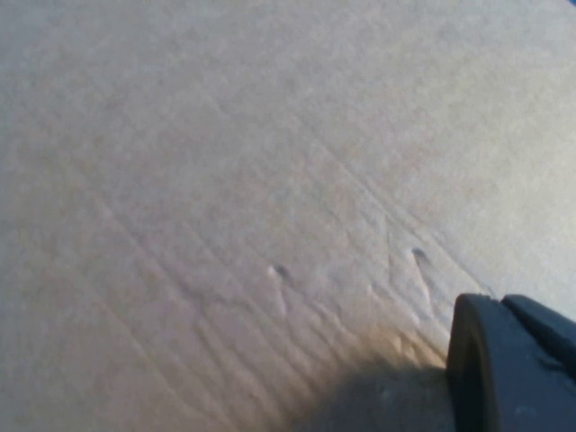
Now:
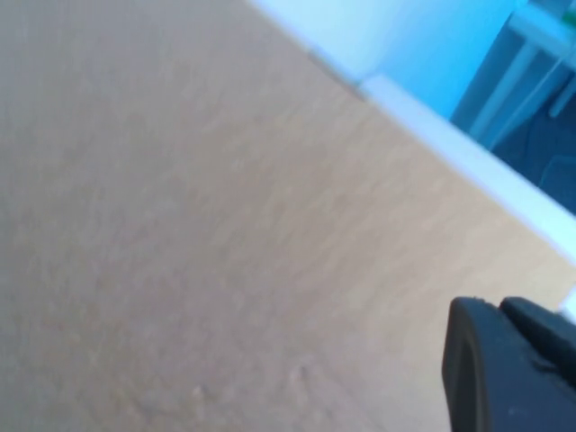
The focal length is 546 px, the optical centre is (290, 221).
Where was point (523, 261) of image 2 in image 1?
out of view
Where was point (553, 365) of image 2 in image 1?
on the gripper
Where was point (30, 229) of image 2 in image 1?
[36, 52]
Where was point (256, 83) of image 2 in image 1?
out of view
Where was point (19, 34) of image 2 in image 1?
out of view
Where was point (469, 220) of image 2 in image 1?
out of view
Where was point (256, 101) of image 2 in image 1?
out of view
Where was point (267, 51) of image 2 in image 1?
out of view
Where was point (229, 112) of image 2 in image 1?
out of view
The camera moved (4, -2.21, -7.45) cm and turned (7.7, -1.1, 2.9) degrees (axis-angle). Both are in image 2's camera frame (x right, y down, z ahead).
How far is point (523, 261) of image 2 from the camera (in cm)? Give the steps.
Same point in image 1: out of view, so can't triangulate
Depth: about 25.0 cm
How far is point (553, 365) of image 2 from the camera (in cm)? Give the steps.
Same point in image 1: it moves with the camera, so can't triangulate
Depth: about 9.0 cm
